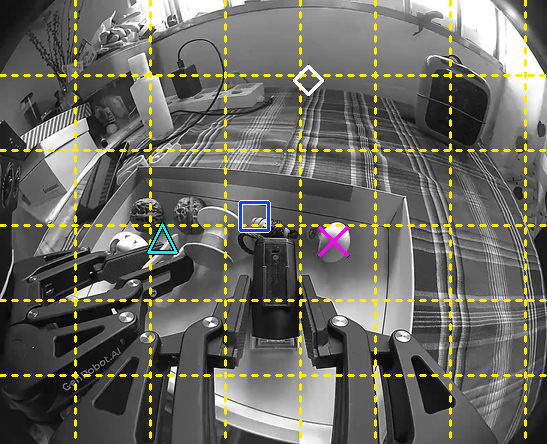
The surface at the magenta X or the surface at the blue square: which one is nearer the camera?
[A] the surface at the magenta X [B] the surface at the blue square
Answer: [A] the surface at the magenta X
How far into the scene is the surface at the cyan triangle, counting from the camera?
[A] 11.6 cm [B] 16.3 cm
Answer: [B] 16.3 cm
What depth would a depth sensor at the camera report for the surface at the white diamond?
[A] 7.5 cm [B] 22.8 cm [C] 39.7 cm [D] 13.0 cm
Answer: [C] 39.7 cm
